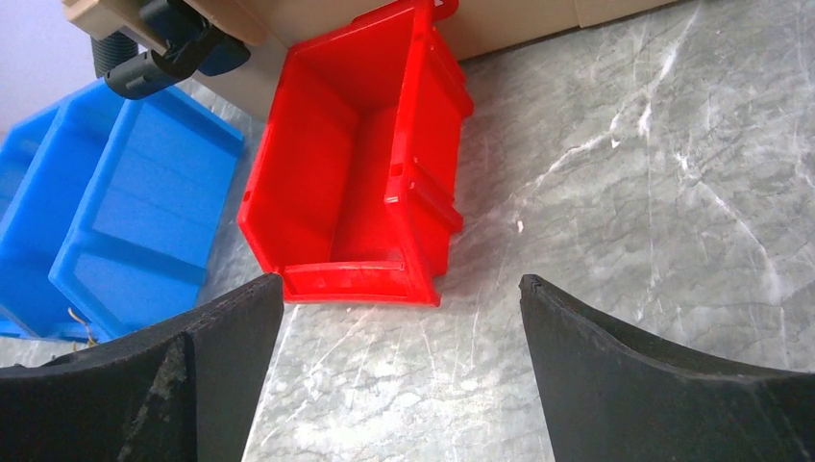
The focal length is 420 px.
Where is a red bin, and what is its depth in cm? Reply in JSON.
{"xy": [349, 218], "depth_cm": 31.8}
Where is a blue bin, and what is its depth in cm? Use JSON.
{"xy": [117, 166], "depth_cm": 32.2}
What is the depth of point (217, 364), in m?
0.100
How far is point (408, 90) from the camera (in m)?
0.226
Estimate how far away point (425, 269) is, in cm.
21.8
